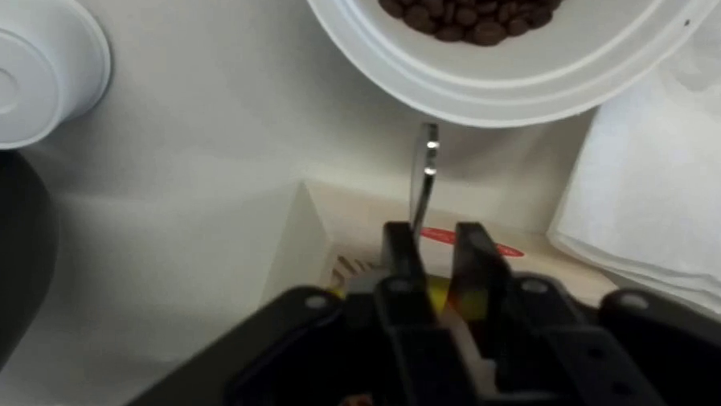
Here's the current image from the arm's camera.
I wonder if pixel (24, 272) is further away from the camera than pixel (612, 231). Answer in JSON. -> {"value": false}
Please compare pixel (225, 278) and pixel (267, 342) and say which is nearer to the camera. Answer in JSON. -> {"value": "pixel (267, 342)"}
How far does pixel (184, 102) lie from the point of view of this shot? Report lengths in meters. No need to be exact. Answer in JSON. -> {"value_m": 0.22}
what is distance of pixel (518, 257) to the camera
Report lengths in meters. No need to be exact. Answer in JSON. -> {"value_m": 0.24}
